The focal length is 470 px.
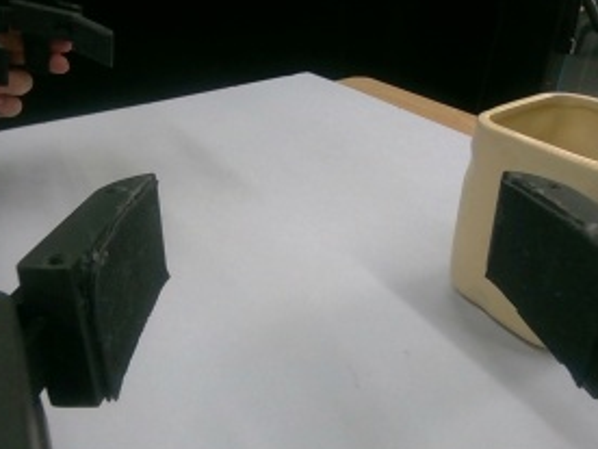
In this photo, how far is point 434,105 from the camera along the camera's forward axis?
644mm

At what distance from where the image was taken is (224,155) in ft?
1.552

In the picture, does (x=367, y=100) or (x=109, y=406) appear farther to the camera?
(x=367, y=100)

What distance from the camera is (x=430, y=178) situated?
0.417 m

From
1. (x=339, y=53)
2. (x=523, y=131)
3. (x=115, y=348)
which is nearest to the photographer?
(x=115, y=348)

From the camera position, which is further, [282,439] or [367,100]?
[367,100]

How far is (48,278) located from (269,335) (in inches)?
8.08

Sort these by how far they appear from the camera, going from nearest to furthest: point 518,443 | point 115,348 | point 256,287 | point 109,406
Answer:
point 115,348
point 518,443
point 109,406
point 256,287

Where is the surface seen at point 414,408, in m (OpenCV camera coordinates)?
(0.054, 0.087, 0.222)

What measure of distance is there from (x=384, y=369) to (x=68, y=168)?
0.365 metres

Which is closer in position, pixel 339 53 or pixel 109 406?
pixel 109 406

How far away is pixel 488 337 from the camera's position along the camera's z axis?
25.8 cm

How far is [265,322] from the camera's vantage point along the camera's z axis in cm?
27.4

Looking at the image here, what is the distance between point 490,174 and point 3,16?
33.6 cm

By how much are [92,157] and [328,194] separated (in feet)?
0.823

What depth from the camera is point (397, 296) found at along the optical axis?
290mm

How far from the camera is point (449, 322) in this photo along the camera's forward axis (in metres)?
0.270

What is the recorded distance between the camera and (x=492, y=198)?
236 mm

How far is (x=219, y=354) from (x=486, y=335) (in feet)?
0.480

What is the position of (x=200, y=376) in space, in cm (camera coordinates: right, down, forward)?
(-5.1, 7.8, 24.2)

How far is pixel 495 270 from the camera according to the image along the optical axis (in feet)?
0.342

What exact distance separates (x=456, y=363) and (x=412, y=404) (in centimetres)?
3.6

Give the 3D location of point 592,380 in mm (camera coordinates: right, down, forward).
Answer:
(48, 25, 77)
